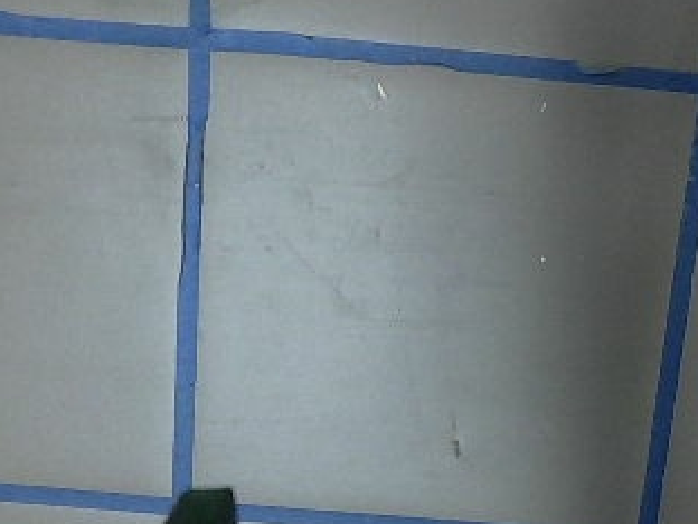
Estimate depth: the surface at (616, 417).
About 52 centimetres
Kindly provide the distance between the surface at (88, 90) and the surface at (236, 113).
About 7 centimetres
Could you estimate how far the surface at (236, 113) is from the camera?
About 51 centimetres
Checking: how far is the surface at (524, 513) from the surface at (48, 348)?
About 26 centimetres
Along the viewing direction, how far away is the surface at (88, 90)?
About 51 centimetres
